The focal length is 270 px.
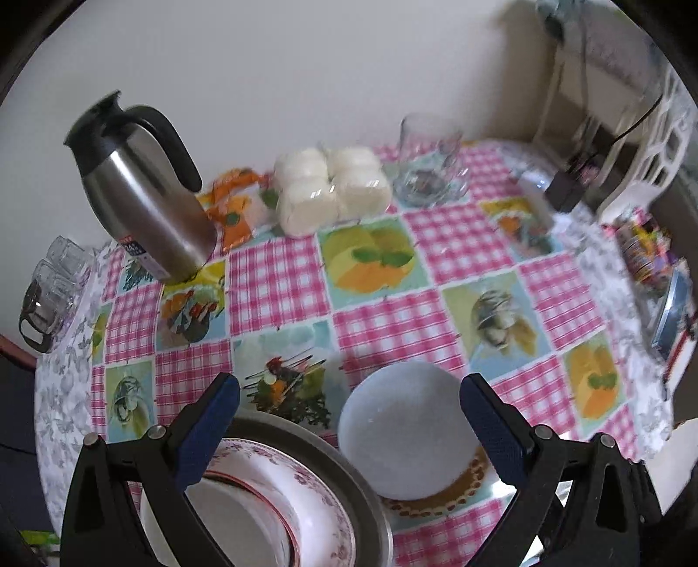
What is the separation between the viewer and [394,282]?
30.0cm

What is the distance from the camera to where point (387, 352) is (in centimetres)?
26.7

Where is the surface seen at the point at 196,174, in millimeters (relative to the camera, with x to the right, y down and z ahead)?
(-163, -134, 231)

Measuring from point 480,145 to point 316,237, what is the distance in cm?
38.3

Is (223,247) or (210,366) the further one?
(223,247)

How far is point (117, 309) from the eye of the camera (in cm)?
32.1

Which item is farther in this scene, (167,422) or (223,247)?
(223,247)

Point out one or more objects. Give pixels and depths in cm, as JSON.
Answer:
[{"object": "white bowl", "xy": [404, 429], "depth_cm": 21.9}]

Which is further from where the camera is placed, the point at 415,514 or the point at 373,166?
the point at 373,166

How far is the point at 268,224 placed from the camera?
0.336 metres

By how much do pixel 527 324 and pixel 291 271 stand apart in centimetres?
29.2

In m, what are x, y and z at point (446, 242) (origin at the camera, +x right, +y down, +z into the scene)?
(0.126, -0.073, 0.320)

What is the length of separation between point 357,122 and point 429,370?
417 mm

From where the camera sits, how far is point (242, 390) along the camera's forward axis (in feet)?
0.854

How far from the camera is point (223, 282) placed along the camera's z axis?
0.323m

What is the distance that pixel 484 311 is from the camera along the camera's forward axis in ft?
0.907

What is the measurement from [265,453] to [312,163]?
0.326m

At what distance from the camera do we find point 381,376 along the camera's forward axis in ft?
0.684
